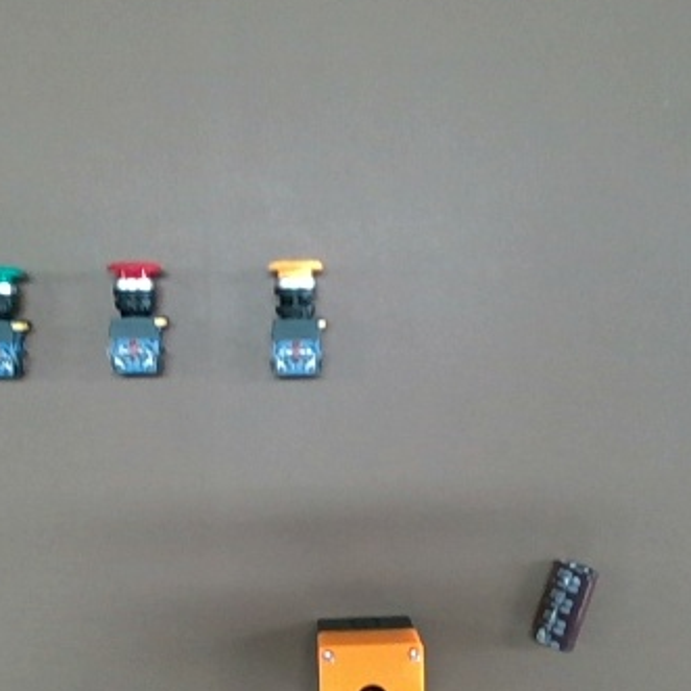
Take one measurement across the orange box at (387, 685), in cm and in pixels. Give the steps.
Physical size ≈ 7.2 cm
Edges: (321, 687), (425, 684)
Size in pixels = √((425 − 321)² + (687 − 684)²) = 104 px
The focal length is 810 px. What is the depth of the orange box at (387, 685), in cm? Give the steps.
Distance from the camera = focal length × physical size ÷ size in pixels = 810 × 7.2 ÷ 104 = 56.1 cm
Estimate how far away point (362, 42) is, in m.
0.571
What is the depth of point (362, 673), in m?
0.557
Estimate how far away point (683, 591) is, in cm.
60.8
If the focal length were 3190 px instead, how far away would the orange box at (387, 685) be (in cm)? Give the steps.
Distance from the camera = focal length × physical size ÷ size in pixels = 3190 × 7.2 ÷ 104 = 220.8 cm
